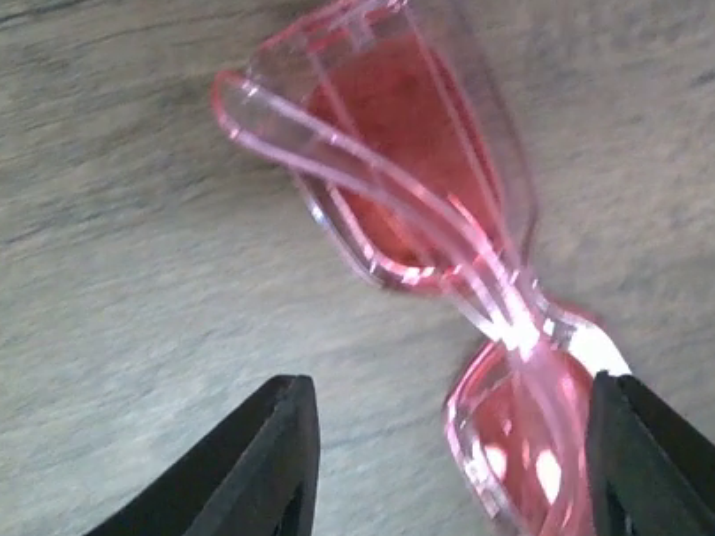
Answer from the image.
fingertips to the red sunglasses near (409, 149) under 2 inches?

no

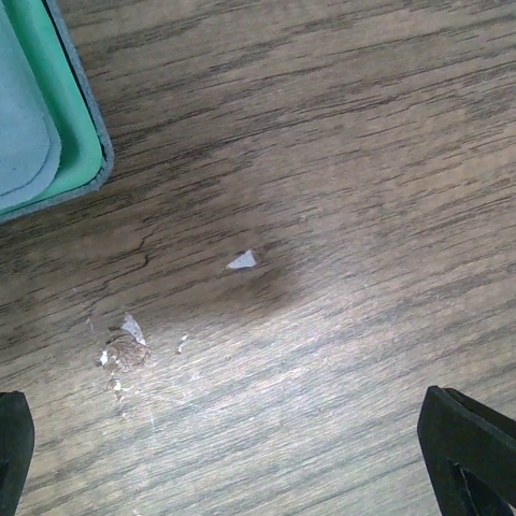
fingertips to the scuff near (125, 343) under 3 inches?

yes

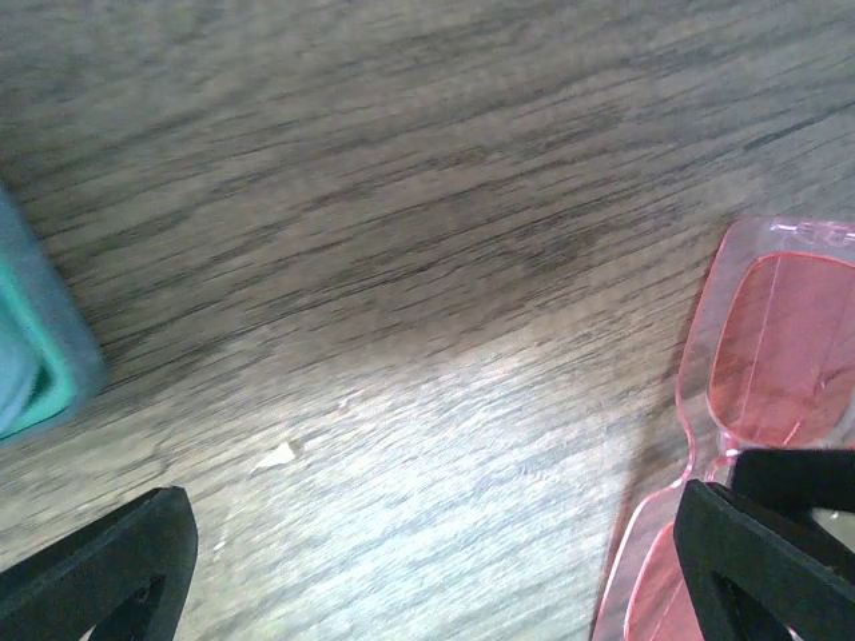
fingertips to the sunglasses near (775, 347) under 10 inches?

yes

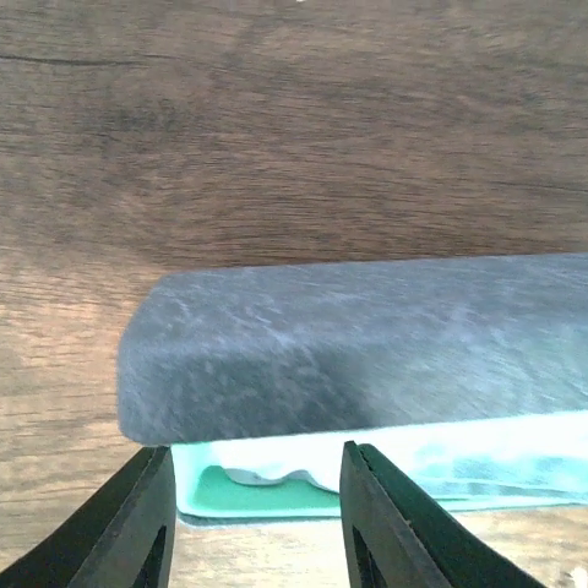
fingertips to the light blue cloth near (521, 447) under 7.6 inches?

yes

